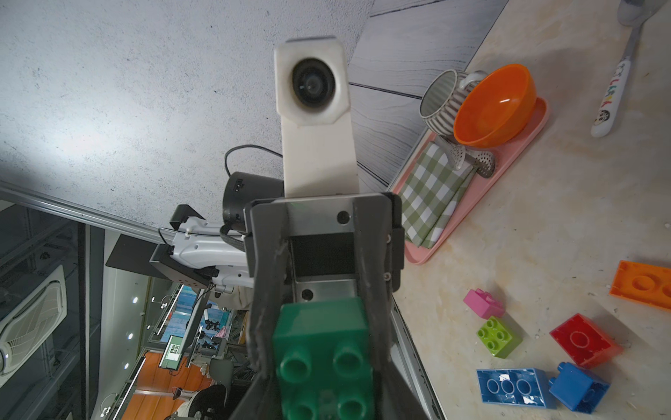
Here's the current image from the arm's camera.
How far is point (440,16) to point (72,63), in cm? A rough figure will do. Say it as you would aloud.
Seventy-eight centimetres.
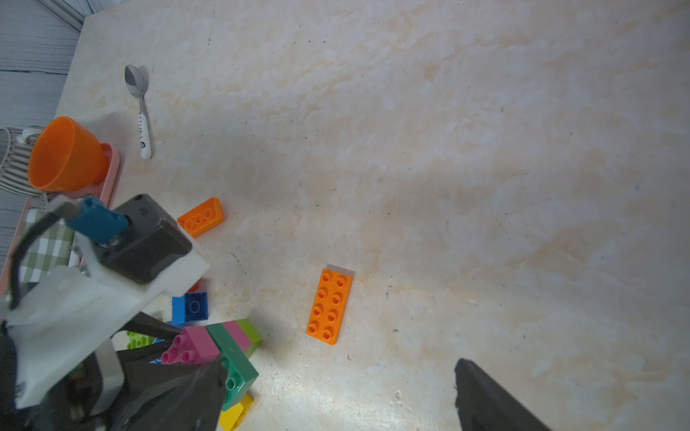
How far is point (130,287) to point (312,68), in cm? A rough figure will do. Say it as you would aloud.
Thirty centimetres.
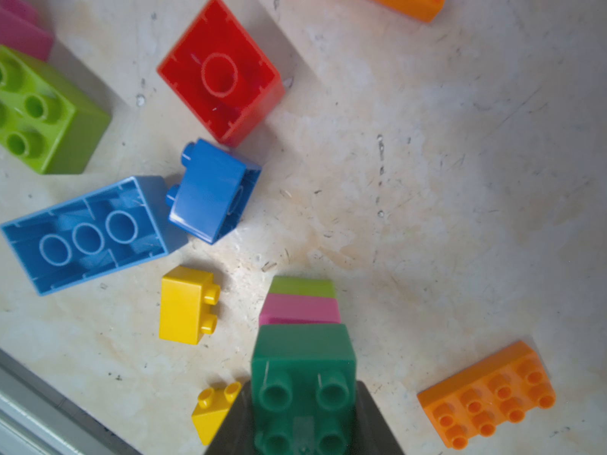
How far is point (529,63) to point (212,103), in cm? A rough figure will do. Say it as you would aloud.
Thirteen centimetres.
